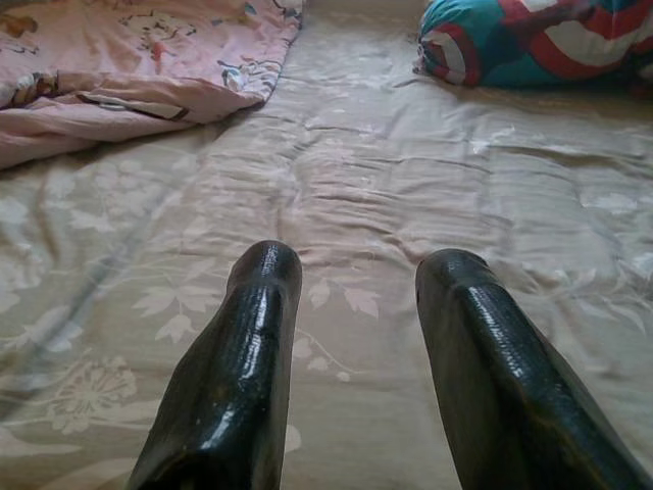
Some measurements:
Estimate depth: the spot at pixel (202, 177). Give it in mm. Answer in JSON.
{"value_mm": 535}
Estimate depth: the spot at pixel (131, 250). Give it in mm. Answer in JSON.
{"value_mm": 418}
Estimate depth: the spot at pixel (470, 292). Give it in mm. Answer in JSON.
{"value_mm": 73}
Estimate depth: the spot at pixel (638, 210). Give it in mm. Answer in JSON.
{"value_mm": 567}
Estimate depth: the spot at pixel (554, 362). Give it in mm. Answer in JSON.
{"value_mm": 60}
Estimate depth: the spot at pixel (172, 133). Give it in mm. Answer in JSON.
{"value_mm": 612}
